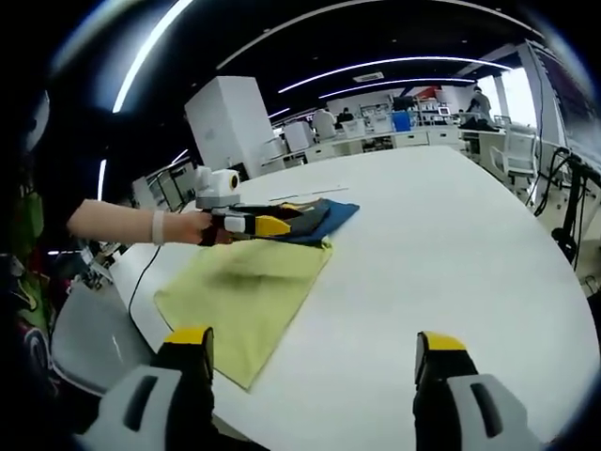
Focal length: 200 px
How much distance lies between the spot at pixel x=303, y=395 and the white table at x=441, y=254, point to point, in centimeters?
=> 22.9
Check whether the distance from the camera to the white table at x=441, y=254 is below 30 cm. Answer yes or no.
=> yes
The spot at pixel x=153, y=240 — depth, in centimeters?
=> 26.6
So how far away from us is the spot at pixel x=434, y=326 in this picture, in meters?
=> 0.146
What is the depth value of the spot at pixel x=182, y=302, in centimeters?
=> 29.8
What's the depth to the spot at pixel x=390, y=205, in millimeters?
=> 383
